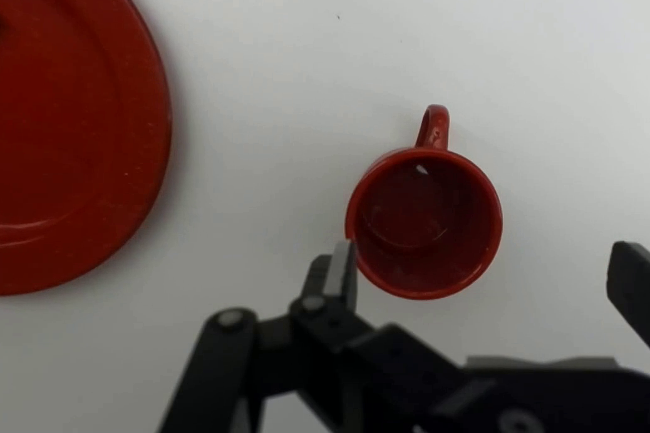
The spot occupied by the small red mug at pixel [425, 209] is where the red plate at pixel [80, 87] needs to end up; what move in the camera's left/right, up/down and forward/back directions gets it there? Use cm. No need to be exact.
right by 24 cm, then down by 8 cm, then forward by 3 cm
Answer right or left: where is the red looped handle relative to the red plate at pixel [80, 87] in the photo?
right
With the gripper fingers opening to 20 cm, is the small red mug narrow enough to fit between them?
yes
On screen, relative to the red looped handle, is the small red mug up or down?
down
